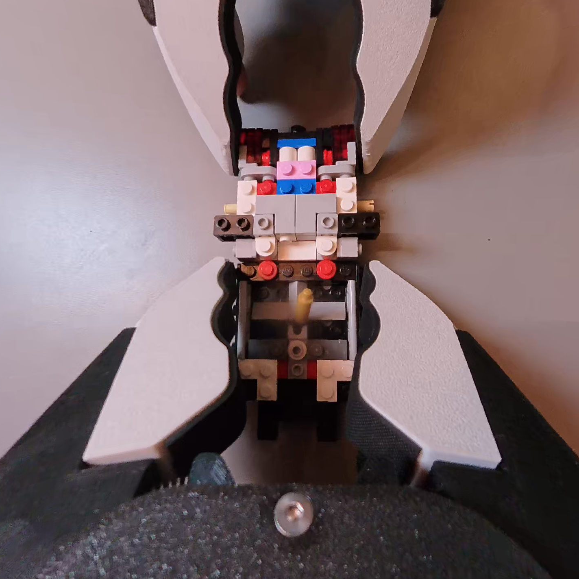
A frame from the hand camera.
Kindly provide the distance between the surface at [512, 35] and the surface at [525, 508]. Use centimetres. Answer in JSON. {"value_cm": 19.6}
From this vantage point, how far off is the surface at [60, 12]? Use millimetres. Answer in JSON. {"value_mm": 178}
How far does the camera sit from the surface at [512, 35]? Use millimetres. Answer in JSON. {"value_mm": 151}
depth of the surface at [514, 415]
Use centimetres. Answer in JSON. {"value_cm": 6.7}
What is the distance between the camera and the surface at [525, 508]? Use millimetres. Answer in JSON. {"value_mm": 53}
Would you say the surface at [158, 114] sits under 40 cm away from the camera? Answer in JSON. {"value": true}
